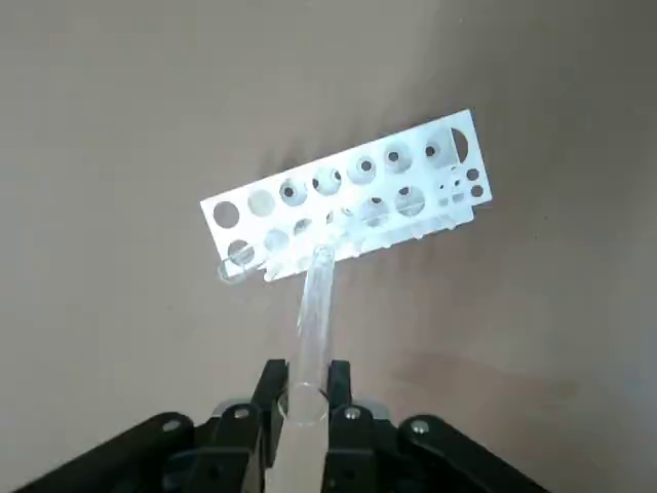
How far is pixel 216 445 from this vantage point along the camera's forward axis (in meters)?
0.09

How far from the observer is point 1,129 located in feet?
1.42

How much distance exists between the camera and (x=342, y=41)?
36.9cm

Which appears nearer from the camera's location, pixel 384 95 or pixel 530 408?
pixel 384 95

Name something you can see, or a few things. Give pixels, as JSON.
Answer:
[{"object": "clear tube", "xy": [310, 340]}]

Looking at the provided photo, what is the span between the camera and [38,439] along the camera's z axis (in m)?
0.53

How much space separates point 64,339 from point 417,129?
0.48m

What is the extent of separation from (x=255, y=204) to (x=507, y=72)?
0.844 feet

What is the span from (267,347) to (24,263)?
30.8cm

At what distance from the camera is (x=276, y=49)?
0.38 m

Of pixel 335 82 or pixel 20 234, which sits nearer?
pixel 335 82

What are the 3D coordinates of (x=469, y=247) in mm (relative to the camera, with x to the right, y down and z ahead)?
(140, -5, 400)

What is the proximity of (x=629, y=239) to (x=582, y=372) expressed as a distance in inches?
5.73

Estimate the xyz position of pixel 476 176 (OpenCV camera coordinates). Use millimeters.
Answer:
(110, -57, 299)

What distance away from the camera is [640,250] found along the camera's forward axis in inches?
14.99

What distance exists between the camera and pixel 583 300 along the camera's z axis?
399mm

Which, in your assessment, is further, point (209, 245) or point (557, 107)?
point (209, 245)

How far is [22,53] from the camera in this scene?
0.41 m
